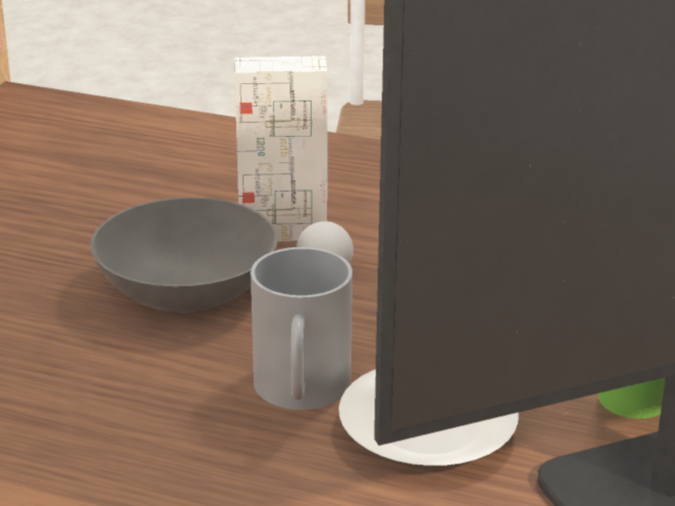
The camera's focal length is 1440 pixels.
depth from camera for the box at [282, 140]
144 centimetres

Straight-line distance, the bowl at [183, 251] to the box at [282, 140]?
15 centimetres

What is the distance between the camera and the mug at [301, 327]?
118 centimetres

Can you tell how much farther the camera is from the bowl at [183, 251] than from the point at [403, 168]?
58 centimetres

